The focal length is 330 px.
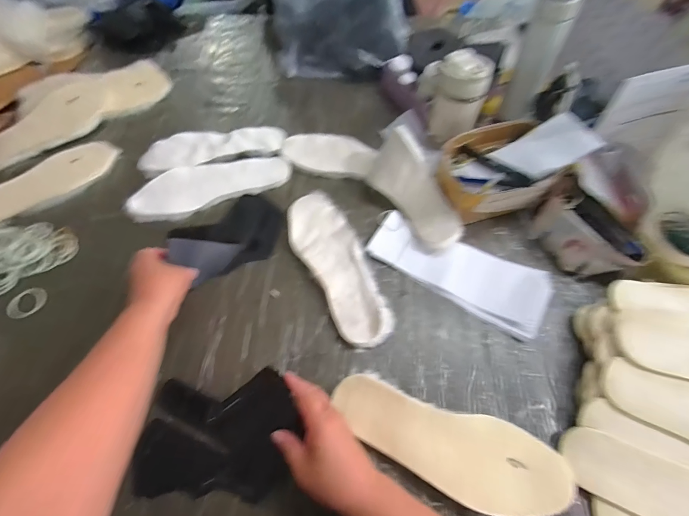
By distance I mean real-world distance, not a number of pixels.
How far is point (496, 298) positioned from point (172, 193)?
55.6cm

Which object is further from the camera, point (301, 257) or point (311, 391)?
point (301, 257)

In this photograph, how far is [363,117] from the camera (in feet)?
2.35

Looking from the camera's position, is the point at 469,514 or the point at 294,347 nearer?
the point at 469,514

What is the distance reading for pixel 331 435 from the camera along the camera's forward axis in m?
0.34

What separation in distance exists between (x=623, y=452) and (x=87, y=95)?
1029 millimetres

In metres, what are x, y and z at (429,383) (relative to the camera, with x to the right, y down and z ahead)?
(0.111, 0.164, 0.439)

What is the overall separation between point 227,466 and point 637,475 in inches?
18.06

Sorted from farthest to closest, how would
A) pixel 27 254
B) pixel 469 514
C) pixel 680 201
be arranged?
pixel 27 254, pixel 680 201, pixel 469 514

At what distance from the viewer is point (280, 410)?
397 millimetres

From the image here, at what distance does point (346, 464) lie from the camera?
0.32 meters

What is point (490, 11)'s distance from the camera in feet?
3.74

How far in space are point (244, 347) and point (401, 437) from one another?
0.24 m

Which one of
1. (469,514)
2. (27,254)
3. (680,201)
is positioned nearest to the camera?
(469,514)

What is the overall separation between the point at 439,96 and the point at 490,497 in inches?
23.67

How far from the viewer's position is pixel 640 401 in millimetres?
385

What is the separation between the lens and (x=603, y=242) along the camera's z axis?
46.0cm

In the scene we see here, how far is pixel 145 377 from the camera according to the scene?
0.36 metres

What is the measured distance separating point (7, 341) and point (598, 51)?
3.436ft

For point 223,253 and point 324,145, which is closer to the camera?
point 223,253

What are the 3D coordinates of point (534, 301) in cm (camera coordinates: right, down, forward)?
(27.4, 6.3, 47.9)

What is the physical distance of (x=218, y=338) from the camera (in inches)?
18.65

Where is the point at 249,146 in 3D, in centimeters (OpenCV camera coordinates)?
(-18.4, -21.8, 65.0)
